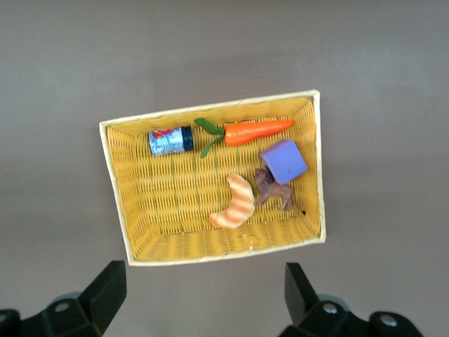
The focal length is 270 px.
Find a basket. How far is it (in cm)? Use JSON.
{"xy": [167, 194], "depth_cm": 55.9}
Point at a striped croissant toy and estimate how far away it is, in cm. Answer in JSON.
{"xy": [231, 217], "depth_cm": 54.2}
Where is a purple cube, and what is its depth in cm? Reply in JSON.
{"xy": [283, 158], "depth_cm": 49.6}
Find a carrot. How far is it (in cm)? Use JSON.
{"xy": [237, 133], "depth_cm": 50.9}
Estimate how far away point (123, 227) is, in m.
0.510
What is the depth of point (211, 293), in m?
0.605
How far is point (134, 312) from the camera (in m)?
0.605
